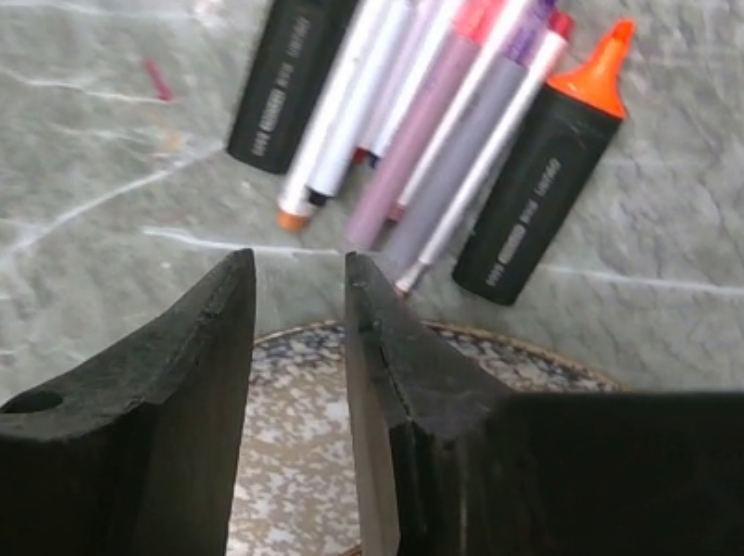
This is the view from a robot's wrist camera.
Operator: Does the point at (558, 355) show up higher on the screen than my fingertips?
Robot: No.
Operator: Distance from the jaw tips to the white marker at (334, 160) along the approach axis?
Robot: 0.075 meters.
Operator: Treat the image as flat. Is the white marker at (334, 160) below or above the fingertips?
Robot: Above.
